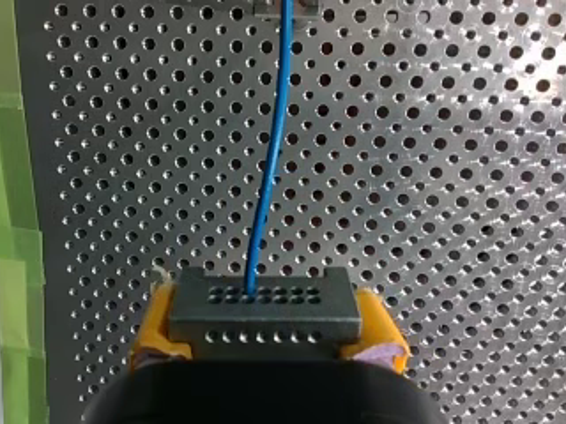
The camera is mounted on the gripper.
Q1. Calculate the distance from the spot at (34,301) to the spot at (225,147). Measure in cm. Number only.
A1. 20.6

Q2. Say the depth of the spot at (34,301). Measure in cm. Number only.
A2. 42.5

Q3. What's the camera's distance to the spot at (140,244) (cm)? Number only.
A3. 40.5

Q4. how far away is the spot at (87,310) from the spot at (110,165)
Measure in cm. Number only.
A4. 12.4

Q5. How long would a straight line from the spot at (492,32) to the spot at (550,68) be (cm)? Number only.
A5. 4.4

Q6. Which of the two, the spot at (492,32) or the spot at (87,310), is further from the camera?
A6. spot at (87,310)

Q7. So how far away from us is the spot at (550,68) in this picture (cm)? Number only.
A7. 35.4

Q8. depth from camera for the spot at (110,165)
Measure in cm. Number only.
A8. 38.8

